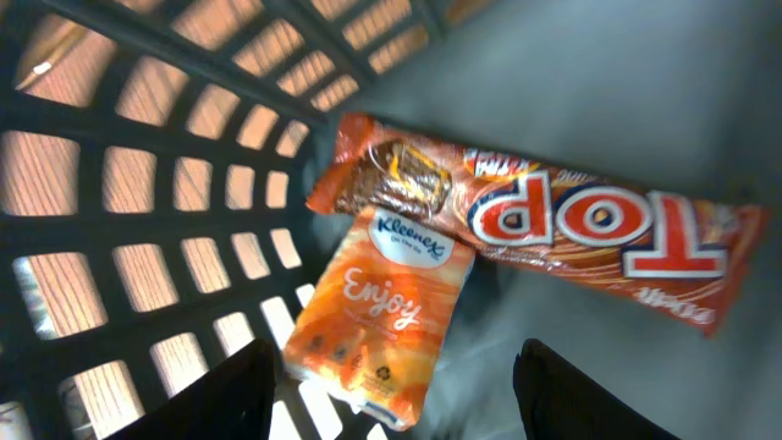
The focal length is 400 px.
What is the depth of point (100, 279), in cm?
11.0
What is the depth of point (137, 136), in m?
0.123
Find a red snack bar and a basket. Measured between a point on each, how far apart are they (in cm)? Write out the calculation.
Red snack bar: at (648, 245), depth ≈ 14.7 cm
Basket: at (175, 102), depth ≈ 12.8 cm
Offset in the image plane ≈ 17.3 cm
Depth offset = 14.7 − 12.8 = 1.9 cm
Total distance = √(offset in the image plane² + depth offset²) = √(17.3² + 1.9²) = 17.4 cm
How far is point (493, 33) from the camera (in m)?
0.178
